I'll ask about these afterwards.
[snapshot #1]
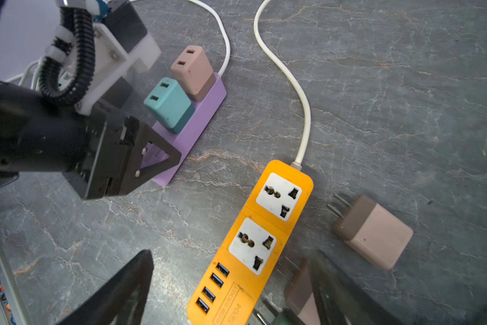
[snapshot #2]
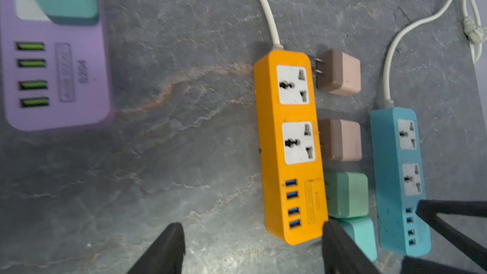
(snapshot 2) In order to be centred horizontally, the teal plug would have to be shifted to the left.
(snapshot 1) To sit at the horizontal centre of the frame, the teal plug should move right.
